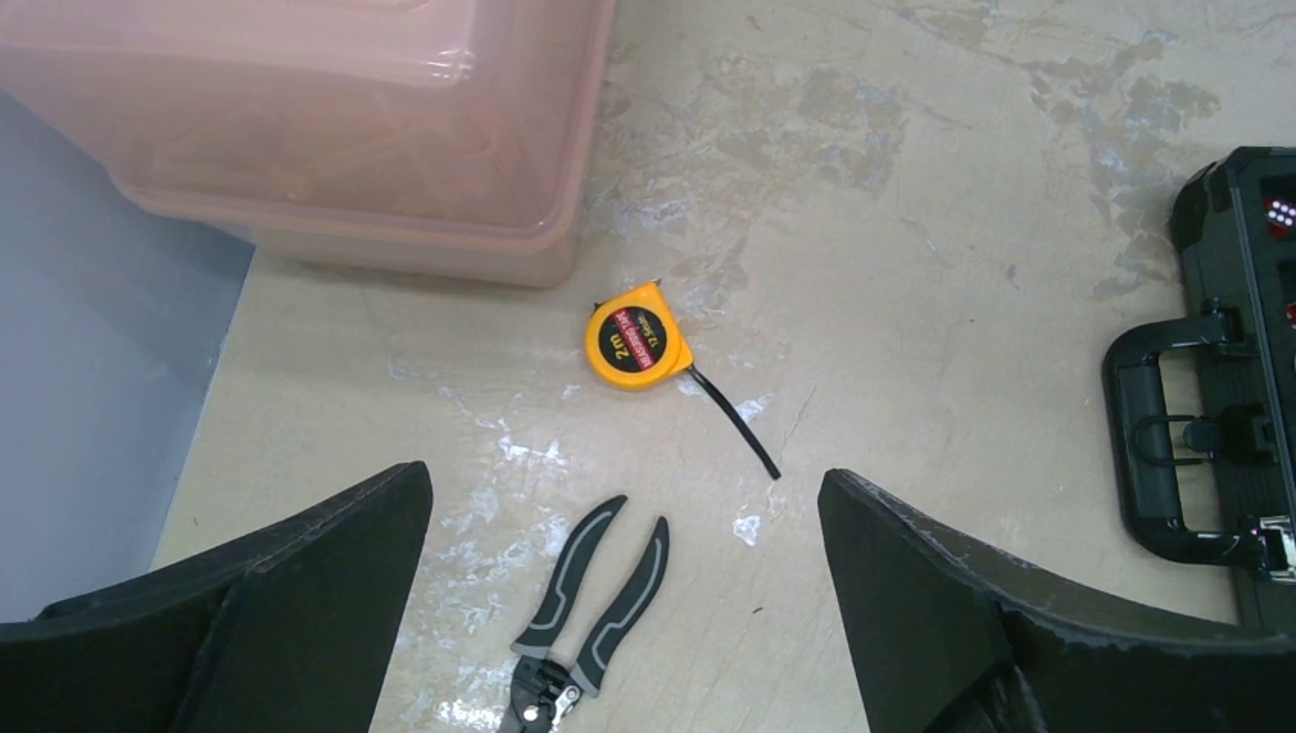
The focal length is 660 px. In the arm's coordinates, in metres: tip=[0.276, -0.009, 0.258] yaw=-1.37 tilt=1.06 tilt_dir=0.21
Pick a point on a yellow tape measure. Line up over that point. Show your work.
Yellow tape measure: pixel (636, 350)
Spot straight below the gripper: (643, 502)
Offset right in the picture ~ -0.005 m
Offset up in the picture ~ 0.087 m
Picture right, in the arm's axes = (cos(yaw), sin(yaw)) = (cos(-1.37), sin(-1.37)) = (0.199, -0.980)
Picture up, in the arm's axes = (-sin(yaw), cos(yaw)) = (0.980, 0.199)
Move = offset right * picture right + offset up * picture up = -0.005 * (0.199, -0.980) + 0.087 * (0.980, 0.199) = (0.084, 0.022) m
Goal = tip + move = (0.276, -0.009) + (0.084, 0.022) = (0.360, 0.013) m
Distance to move = sqrt(0.084**2 + 0.022**2) = 0.087 m
Lined up before the move (within 0.02 m)? 0.087 >= 0.02, so no
